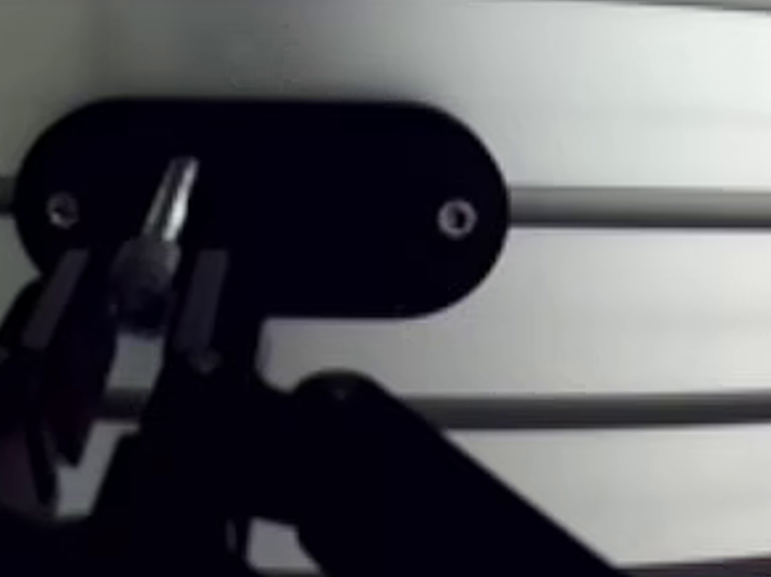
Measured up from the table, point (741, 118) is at 0.000 m.
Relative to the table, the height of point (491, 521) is 0.120 m.
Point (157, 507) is 0.125 m above the table.
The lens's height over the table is 0.214 m.
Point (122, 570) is 0.136 m above the table.
